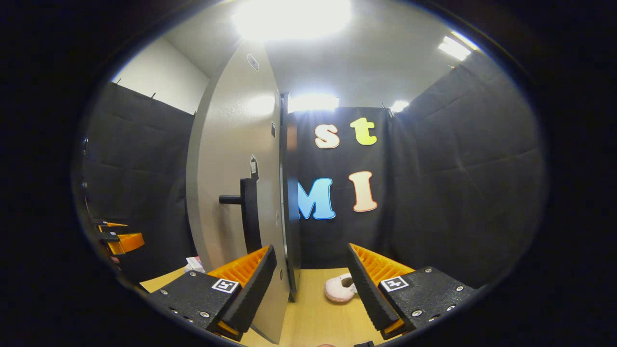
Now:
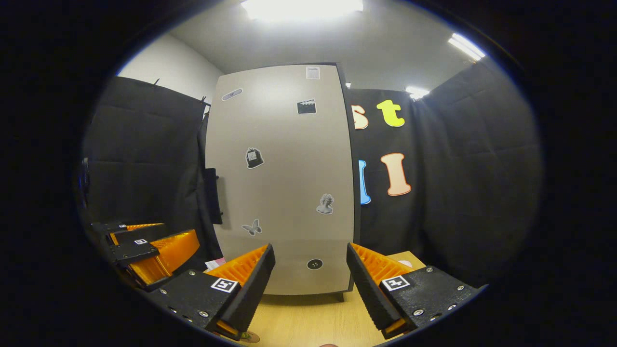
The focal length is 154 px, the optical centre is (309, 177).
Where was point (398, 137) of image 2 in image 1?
[368, 155]
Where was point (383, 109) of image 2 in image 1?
[356, 127]
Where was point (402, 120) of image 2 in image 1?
[374, 138]
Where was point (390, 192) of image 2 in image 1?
[356, 208]
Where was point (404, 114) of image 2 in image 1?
[378, 131]
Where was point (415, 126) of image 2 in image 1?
[387, 144]
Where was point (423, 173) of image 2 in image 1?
[391, 190]
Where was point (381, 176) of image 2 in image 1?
[347, 193]
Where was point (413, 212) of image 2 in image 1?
[379, 227]
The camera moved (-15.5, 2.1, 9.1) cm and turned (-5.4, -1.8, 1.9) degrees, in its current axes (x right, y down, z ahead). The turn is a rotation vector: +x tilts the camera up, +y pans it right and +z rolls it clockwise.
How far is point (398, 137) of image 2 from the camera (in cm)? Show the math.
Match in image 1: (368, 155)
Lens distortion: too large to triangulate
Depth by eye ≈ 83.6 cm
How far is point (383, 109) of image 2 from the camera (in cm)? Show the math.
Match in image 1: (356, 127)
Lens distortion: too large to triangulate
Depth by eye ≈ 87.8 cm
